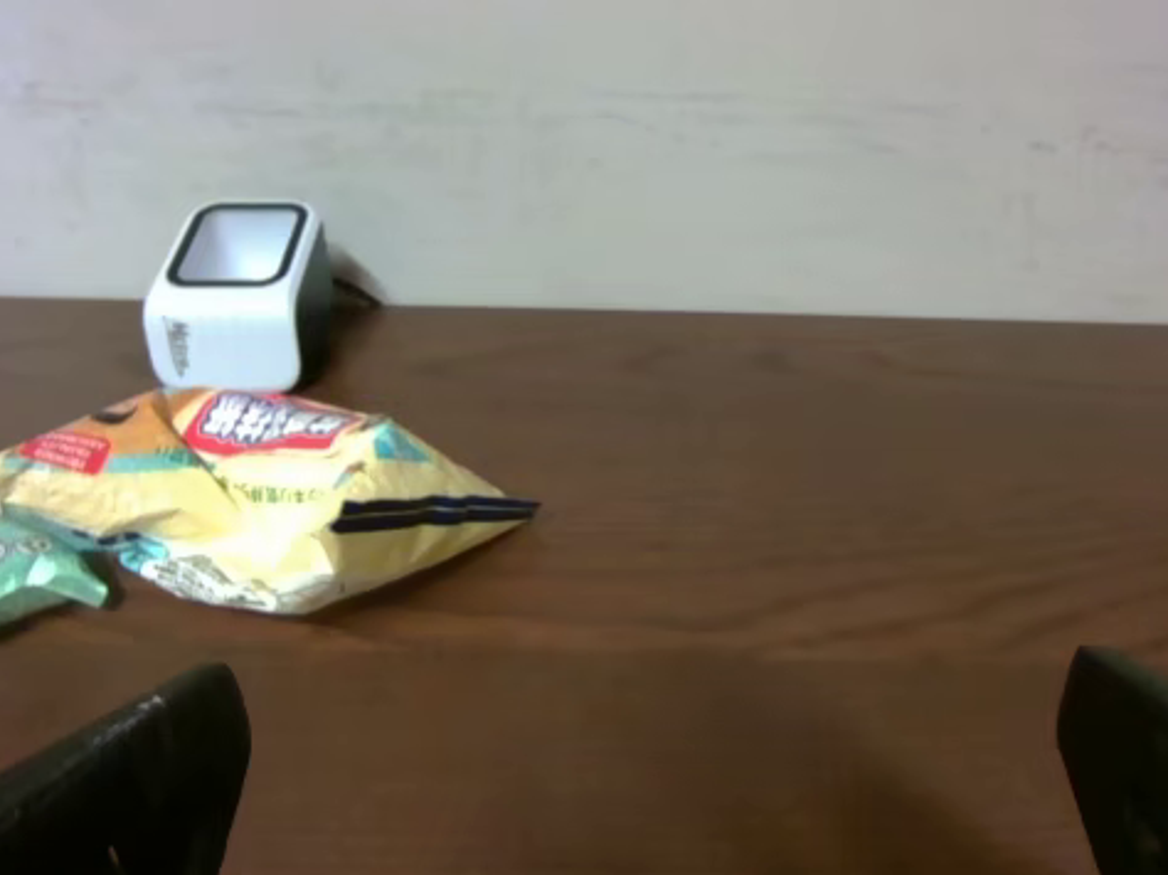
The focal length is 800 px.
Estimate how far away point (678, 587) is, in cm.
35.4
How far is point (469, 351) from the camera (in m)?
0.556
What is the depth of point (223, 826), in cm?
8.8
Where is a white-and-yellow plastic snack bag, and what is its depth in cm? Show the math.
Pixel: (269, 501)
Endpoints: (234, 604), (266, 395)
Size in pixels = sqrt((266 - 234)**2 + (604 - 395)**2) = 211 px
True size ~ 9.4 cm
Distance from the camera = focal length * true size / size in pixels = 800 * 9.4 / 211 = 35.6 cm
